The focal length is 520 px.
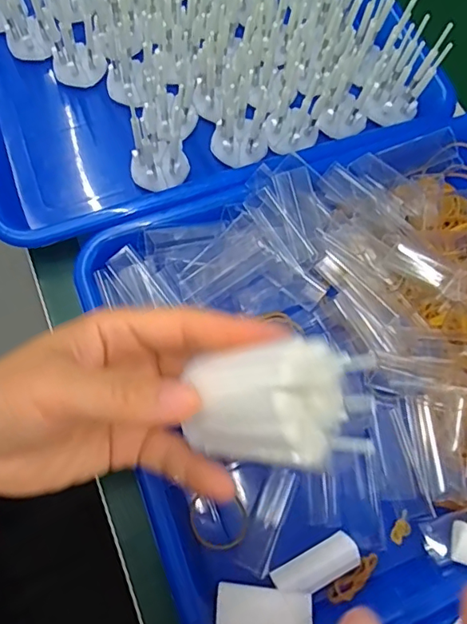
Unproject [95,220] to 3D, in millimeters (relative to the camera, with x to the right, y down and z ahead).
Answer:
(-85, -56, 310)

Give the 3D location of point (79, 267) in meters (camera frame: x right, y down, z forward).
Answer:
(-0.093, -0.027, 0.305)

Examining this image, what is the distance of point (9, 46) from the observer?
366mm

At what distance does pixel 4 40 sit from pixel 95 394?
0.32m

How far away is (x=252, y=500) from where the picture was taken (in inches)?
11.80

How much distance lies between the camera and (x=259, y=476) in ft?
1.00

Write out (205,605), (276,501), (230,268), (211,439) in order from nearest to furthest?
(211,439), (205,605), (276,501), (230,268)

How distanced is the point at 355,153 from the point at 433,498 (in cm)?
20.9

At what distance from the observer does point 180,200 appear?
320mm

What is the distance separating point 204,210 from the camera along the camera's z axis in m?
0.32

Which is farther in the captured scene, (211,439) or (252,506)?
(252,506)

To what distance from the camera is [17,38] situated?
36.2 cm

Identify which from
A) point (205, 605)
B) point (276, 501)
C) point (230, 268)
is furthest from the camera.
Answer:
point (230, 268)

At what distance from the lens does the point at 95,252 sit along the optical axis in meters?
0.31

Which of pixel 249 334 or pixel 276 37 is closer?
pixel 249 334

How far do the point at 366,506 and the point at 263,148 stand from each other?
235 millimetres

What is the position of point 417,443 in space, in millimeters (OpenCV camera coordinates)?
(102, 73, 309)

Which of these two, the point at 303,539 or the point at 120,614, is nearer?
the point at 303,539

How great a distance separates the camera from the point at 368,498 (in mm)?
298

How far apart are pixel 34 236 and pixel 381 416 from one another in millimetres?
229

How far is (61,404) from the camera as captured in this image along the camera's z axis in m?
0.19

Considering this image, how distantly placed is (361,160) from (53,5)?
0.25 metres
